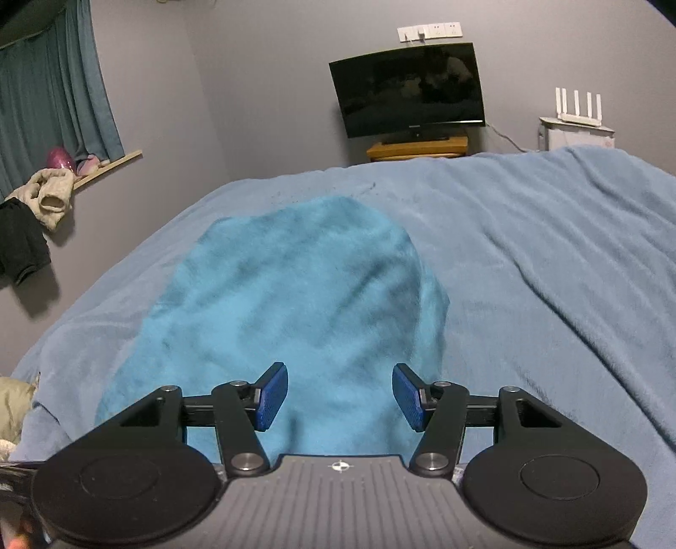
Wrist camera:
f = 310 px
Tell me which of the blue bed blanket near 549,235 and the wooden stand near 418,148 is more distant from the lens.
Answer: the wooden stand
Report the depth value at the television near 410,91. Measure in meters. Round it.
Answer: about 1.5 meters
Pixel 74,239 or pixel 499,460, which one's closer?
Answer: pixel 499,460
i need the depth for the router near 576,105
Measure in meters. Round it.
Answer: about 1.2 meters
From the television near 410,91, how far is the wooden stand near 418,148, in meters? Round it.
Answer: about 0.4 meters
How far from the camera would you say pixel 318,154 is, in meters? Round it.
Answer: about 2.0 meters
what is distance of pixel 494,243 to the camera
Measure in meters. Round it.
Answer: about 0.5 meters
Depth order question: does pixel 259,99 come after pixel 91,178 going away from the camera? Return a boolean.
Answer: true
